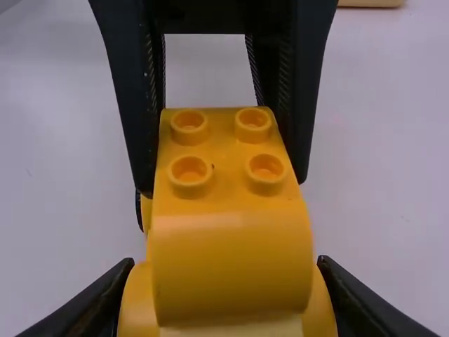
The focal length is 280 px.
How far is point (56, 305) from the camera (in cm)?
10.1
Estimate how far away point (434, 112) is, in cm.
18.8
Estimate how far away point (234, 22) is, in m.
0.12
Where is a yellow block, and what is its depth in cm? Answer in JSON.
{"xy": [229, 250], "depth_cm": 5.7}
